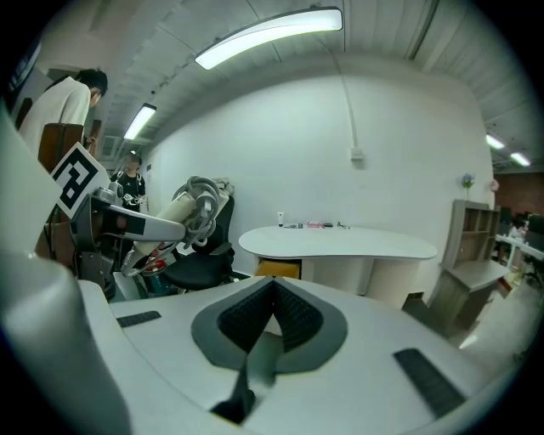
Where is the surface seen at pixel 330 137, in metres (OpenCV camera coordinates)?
(0.445, -0.622, 0.894)

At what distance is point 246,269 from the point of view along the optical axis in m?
1.35

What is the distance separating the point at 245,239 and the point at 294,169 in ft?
2.26

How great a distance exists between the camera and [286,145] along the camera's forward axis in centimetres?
103.2

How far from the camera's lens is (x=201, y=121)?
1381 mm

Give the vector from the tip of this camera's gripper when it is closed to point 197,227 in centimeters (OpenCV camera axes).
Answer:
(-10.6, -3.5, 6.6)

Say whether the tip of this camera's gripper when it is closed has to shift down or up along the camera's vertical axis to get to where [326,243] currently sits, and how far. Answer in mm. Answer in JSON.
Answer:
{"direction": "down", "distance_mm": 97}

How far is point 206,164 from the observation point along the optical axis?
1396mm

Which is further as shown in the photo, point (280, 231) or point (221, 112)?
point (221, 112)

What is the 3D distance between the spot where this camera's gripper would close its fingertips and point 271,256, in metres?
0.44

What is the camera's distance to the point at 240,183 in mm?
1240

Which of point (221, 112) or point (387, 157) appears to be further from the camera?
point (221, 112)

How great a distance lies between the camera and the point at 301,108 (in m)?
0.93

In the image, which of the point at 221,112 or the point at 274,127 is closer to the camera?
the point at 274,127

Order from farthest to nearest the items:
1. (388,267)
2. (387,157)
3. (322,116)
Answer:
(322,116)
(387,157)
(388,267)

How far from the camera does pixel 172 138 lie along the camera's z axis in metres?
1.69

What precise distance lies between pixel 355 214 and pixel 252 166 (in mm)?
991

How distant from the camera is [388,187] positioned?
77.5 centimetres

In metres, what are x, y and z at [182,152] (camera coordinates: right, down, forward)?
(-1.381, -0.936, 1.581)

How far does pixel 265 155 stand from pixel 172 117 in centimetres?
231.3

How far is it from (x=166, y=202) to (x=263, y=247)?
7.544ft

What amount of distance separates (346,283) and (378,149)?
1.14 m

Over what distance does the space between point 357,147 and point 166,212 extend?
1.16 meters

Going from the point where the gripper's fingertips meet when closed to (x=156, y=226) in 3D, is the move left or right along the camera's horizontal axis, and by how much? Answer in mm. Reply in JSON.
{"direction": "left", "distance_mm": 132}

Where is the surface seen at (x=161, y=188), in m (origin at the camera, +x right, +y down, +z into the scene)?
(-2.132, -0.502, 1.939)

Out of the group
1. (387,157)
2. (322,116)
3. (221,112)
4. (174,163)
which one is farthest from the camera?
(174,163)

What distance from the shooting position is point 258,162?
1.14 meters
